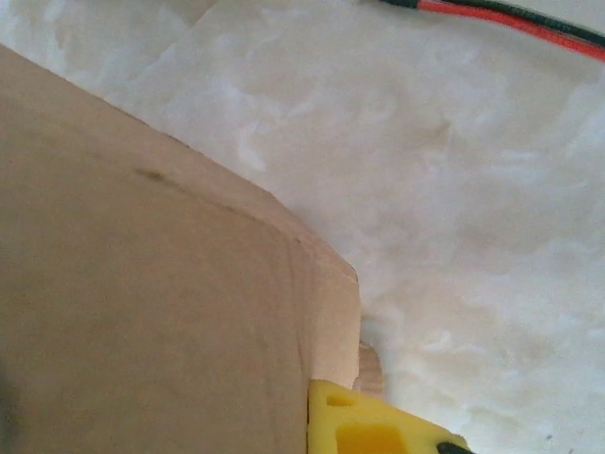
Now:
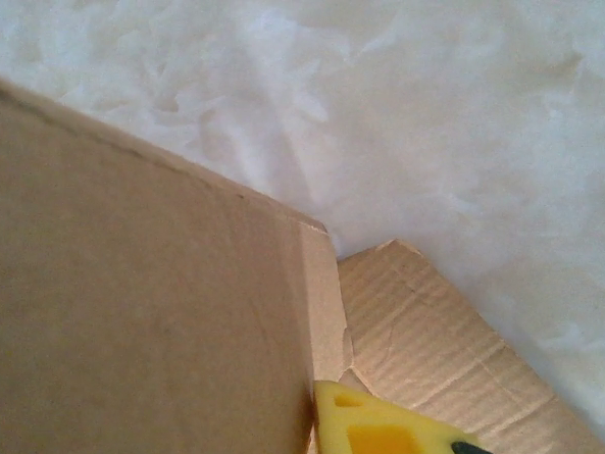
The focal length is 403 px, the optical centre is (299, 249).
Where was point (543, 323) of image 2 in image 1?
[425, 332]
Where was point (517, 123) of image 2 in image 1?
[405, 175]
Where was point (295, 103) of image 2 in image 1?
[240, 156]
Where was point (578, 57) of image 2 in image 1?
[448, 124]
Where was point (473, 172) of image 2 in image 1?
[373, 214]
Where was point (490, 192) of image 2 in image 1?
[385, 229]
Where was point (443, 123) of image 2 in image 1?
[350, 174]
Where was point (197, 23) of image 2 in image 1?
[163, 88]
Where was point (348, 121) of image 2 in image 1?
[280, 172]
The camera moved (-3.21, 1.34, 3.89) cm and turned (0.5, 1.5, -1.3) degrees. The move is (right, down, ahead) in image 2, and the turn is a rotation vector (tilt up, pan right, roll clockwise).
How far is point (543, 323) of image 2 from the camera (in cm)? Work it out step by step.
Same point in image 1: (425, 332)
Lens distortion: small
With the camera's turn undone = (425, 332) rotated by (-0.5, -1.5, 1.3) degrees = (412, 338)
Shift in x = 412 - 543 = -131 px
Pixels from centre = 412 - 299 = 113 px
Depth = (focal length · move right - pixels from centre · move ahead) / shift = (403 · (-3.21) - 113 · 3.89) / (-131) = (-1293.63 - 439.57) / (-131) = -1733.2 / (-131) = 13.2 cm
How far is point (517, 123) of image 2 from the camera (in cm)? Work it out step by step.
Same point in image 1: (405, 175)
Lens distortion: small
With the camera's turn undone = (405, 175) rotated by (-0.5, -1.5, 1.3) degrees = (395, 181)
Shift in x = 395 - 517 = -122 px
Pixels from centre = 395 - 299 = 96 px
Depth = (focal length · move right - pixels from centre · move ahead) / shift = (403 · (-3.21) - 96 · 3.89) / (-122) = (-1293.63 - 373.44) / (-122) = -1667.07 / (-122) = 13.7 cm
